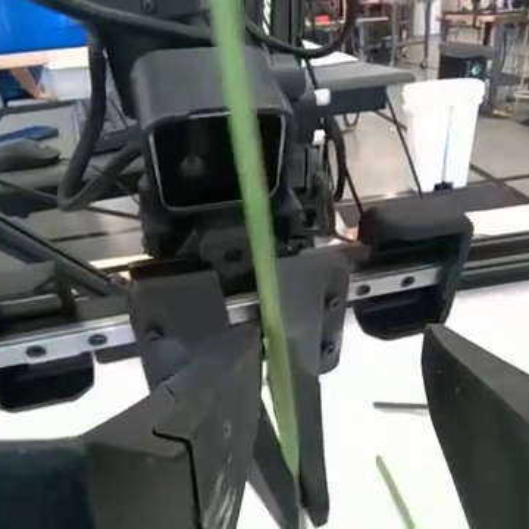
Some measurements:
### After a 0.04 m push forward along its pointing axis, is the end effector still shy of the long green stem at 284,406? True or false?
false

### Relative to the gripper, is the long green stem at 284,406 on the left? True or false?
true

